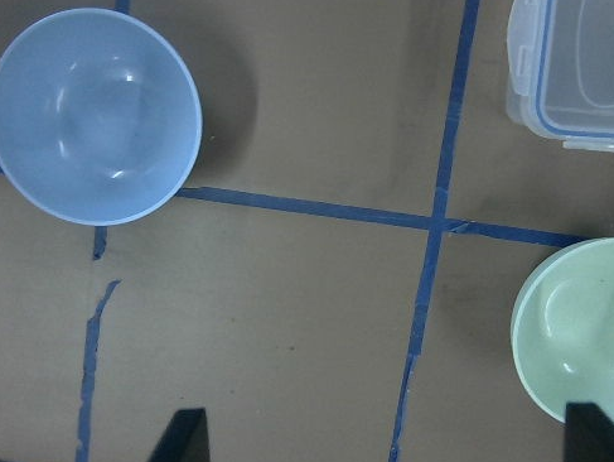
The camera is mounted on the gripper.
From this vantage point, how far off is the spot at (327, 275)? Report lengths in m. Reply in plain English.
The estimated depth of the spot at (327, 275) from the camera is 0.444 metres.
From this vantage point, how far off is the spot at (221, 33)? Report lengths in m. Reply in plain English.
The estimated depth of the spot at (221, 33) from the camera is 0.416 metres.
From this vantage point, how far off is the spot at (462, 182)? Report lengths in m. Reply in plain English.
The estimated depth of the spot at (462, 182) from the camera is 0.424 metres.
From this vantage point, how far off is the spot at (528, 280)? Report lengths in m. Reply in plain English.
The estimated depth of the spot at (528, 280) from the camera is 0.393 metres.
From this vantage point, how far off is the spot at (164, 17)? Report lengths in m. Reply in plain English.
The estimated depth of the spot at (164, 17) from the camera is 0.417 metres.
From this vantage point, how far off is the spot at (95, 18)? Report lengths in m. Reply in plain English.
The estimated depth of the spot at (95, 18) from the camera is 0.365 metres.
